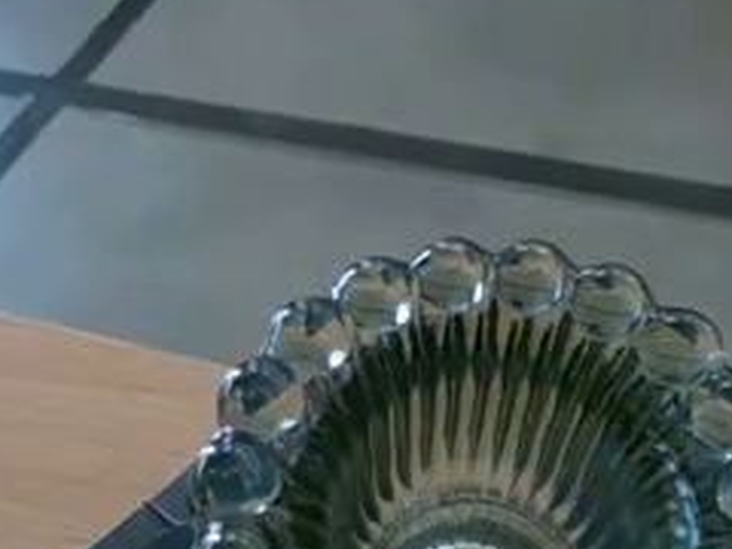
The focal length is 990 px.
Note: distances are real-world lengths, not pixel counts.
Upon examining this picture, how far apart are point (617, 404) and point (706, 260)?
149.2cm

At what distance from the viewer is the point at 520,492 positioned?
0.090 metres

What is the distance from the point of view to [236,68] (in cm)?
191.9

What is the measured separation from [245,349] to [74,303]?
298 mm

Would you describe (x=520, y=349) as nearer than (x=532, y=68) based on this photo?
Yes

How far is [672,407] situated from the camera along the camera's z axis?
8.1 centimetres

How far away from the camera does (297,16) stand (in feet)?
6.638

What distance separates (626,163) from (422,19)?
0.563 metres

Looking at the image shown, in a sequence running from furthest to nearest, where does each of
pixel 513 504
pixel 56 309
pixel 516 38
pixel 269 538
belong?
pixel 516 38 → pixel 56 309 → pixel 513 504 → pixel 269 538

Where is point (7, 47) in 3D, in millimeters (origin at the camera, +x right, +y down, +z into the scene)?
(-732, -465, 2031)

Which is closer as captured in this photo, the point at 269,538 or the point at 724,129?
the point at 269,538

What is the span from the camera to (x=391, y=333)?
0.085 metres

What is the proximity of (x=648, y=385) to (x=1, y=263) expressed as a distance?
1.656 metres

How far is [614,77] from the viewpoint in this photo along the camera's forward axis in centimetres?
179.9

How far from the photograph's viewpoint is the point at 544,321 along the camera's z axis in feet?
0.282

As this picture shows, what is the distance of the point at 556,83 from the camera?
5.933ft

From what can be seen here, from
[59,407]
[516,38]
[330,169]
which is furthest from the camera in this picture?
[516,38]

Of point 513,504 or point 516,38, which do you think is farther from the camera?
point 516,38

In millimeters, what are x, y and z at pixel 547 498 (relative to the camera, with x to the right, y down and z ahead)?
(16, 20, 89)

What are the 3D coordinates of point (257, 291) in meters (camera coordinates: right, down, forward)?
(-0.165, 0.025, 1.532)

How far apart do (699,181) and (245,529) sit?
163.9cm

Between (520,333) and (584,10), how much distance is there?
1977 millimetres

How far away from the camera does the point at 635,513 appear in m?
0.084
